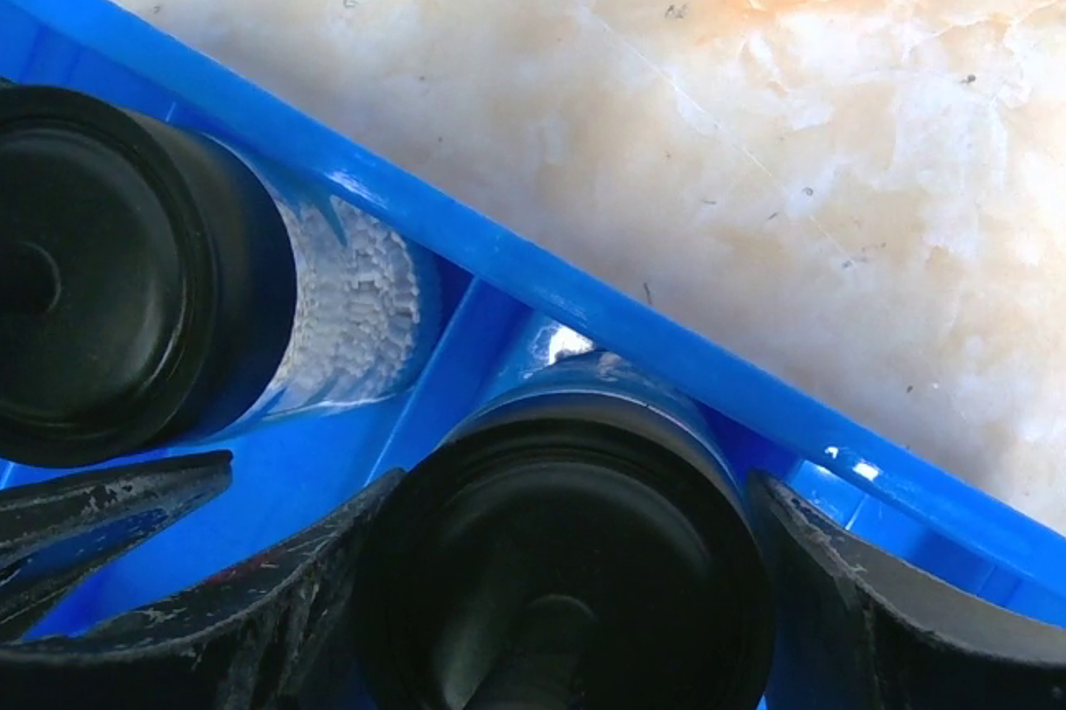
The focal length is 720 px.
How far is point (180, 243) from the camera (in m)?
0.112
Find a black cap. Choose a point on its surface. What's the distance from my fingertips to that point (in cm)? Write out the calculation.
Where the fingertips would meet: at (583, 484), depth ≈ 14.9 cm
Black cap: at (84, 382), depth ≈ 11.4 cm
Ahead = object depth − fingertip depth = 11.4 − 14.9 = -3.5 cm
Right of the fingertips ≈ -8.0 cm
Down from the fingertips ≈ -2.1 cm
Distance = √(ahead² + right² + down²) = √((-3.5)² + (-8.0)² + (-2.1)²) = 9.0 cm
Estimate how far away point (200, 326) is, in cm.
11.3
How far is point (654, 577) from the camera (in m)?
0.097
